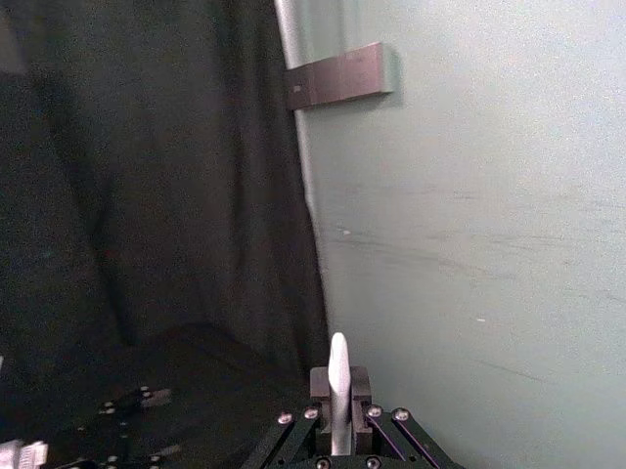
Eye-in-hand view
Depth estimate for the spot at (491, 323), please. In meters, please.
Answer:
0.723
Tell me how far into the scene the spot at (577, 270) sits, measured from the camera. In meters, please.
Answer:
0.599
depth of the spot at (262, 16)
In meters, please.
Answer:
0.851
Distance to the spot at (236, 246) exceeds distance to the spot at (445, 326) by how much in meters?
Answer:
0.157
